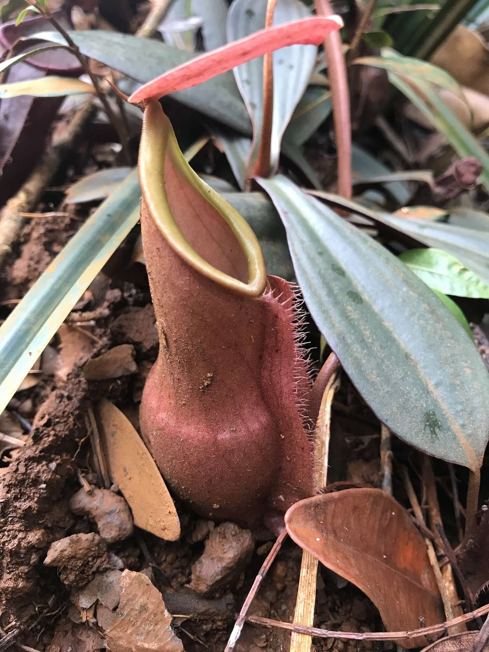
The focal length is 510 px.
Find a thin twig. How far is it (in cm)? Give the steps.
Location: (446, 545)
Opposite edges: (423, 456), (464, 631)
Size in the image = √((464 - 423)² + (631 - 456)²) = 180 px
True size ≈ 5.3 cm
Depth = focal length · true size / size in the image = 510 · 5.3 / 180 = 15.0 cm
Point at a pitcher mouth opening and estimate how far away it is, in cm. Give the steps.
Location: (195, 212)
Opposite edges: (145, 109), (252, 294)
Size in the image = √((252 - 145)² + (294 - 109)²) = 214 px
True size ≈ 5.1 cm
Depth = focal length · true size / size in the image = 510 · 5.1 / 214 = 12.2 cm
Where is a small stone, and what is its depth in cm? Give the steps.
Location: (222, 559)
Opposite edges: (197, 592), (243, 529)
Size in the image = √((243 - 197)² + (592 - 529)²) = 78 px
True size ≈ 2.0 cm
Depth = focal length · true size / size in the image = 510 · 2.0 / 78 = 13.1 cm
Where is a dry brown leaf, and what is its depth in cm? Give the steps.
Location: (372, 553)
Opposite edges: (314, 497), (441, 620)
Size in the image = √((441 - 314)² + (620 - 497)²) = 177 px
True size ≈ 4.5 cm
Depth = focal length · true size / size in the image = 510 · 4.5 / 177 = 13.0 cm
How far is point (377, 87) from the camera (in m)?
0.247
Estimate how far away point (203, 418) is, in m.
0.127
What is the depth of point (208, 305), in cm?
11.2
